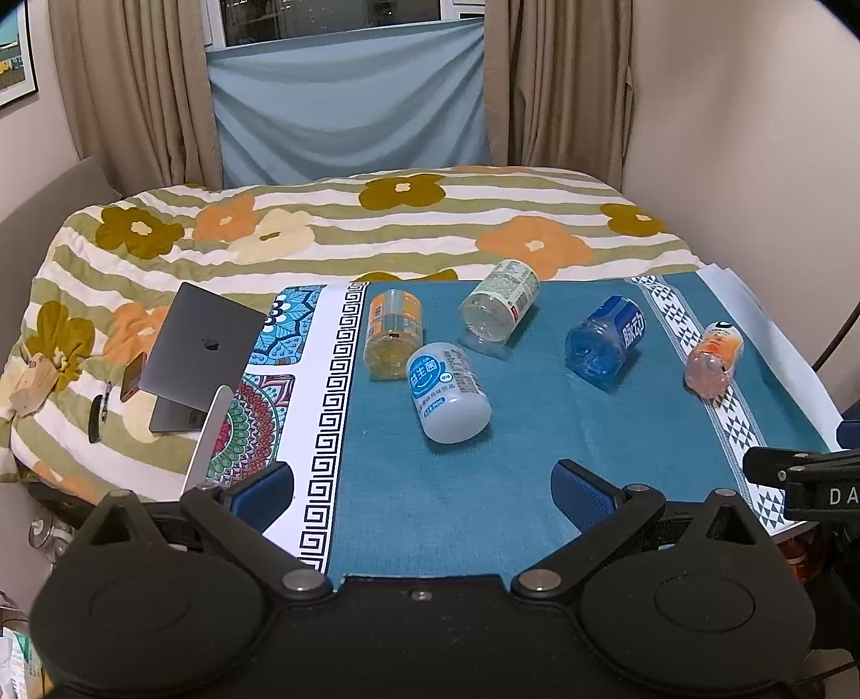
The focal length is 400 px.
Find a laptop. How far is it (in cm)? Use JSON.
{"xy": [202, 347], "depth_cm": 65.4}
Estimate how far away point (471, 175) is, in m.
1.194
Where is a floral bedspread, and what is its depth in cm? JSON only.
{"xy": [430, 226], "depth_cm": 99.8}
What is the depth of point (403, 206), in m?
1.075
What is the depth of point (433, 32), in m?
1.112
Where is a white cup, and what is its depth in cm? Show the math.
Position in the image: (449, 393)
Edge pixels: (429, 344), (465, 441)
Size in pixels = √((465 − 429)² + (441 − 344)²) = 103 px
Real size ≈ 9.2 cm
Distance = focal length × real size / size in pixels = 400 × 9.2 / 103 = 35.7 cm
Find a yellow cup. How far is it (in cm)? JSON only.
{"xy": [390, 334], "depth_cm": 37.7}
